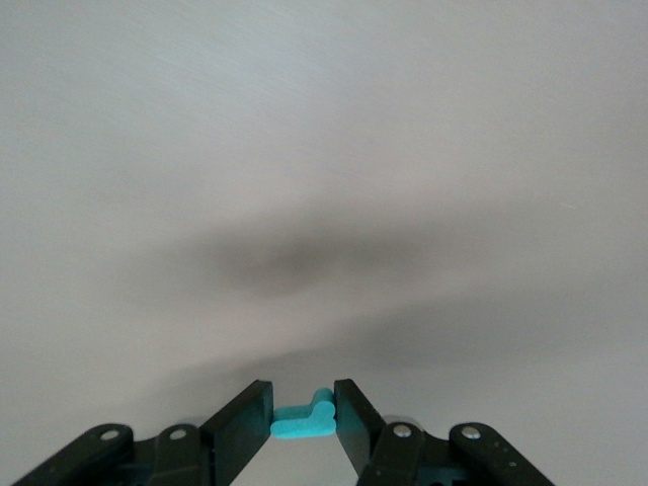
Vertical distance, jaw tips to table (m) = 0.025
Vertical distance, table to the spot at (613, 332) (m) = 0.000
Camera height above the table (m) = 0.171
